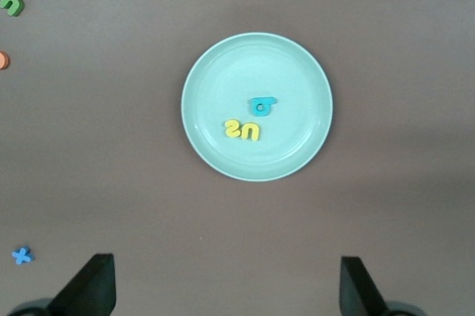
Specify the displacement of the fingertips to the blue plate at (248, 66), resolved along the gripper's left-right, up-down and forward-back axes. Give it in metres. Number only. Positive means left and down and forward.
Answer:
-0.004, -0.097, +0.363
